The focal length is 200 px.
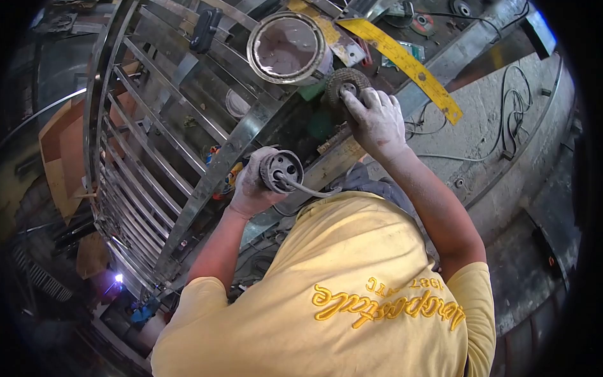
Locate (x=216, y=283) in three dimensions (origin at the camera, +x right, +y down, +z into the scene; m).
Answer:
(-0.140, 0.162, 0.279)

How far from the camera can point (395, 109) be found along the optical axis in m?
0.282

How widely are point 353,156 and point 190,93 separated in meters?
1.324

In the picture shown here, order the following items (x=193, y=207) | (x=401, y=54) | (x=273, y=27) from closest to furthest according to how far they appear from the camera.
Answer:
(x=273, y=27)
(x=401, y=54)
(x=193, y=207)

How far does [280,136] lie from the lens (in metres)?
0.496

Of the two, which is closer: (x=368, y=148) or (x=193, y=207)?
(x=368, y=148)

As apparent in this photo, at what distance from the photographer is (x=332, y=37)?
266 millimetres

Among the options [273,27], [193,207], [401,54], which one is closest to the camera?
[273,27]

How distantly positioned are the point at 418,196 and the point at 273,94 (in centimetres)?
31.0

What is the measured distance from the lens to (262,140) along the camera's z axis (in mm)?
517

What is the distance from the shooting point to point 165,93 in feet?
1.505

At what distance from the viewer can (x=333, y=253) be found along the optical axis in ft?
0.788

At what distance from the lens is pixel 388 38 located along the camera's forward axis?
25.0cm

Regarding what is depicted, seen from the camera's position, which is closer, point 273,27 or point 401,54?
point 273,27

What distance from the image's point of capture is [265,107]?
37.3cm

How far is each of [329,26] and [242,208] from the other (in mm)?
377

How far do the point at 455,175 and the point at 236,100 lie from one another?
54.02 inches

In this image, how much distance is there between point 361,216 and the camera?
29.3 centimetres

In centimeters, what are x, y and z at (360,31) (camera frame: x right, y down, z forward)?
(11.1, -27.8, 25.7)

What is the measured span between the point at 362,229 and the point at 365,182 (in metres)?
0.228

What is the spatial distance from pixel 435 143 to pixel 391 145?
0.985 meters

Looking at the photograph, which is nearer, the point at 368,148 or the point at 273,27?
the point at 273,27

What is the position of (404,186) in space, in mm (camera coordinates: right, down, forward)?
(171, -2, 295)
